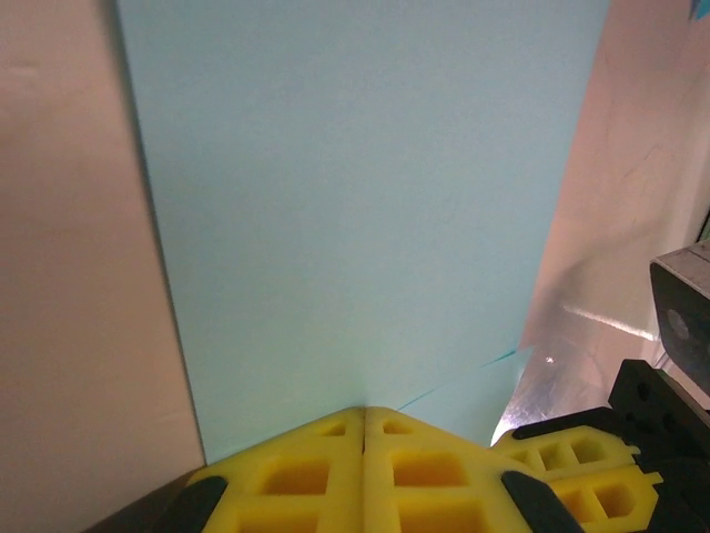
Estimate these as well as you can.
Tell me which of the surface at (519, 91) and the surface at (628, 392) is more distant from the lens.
the surface at (628, 392)
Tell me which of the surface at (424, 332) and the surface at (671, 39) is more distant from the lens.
the surface at (671, 39)
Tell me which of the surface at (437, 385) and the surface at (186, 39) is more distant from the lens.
the surface at (437, 385)
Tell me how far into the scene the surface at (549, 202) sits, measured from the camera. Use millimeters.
125 mm
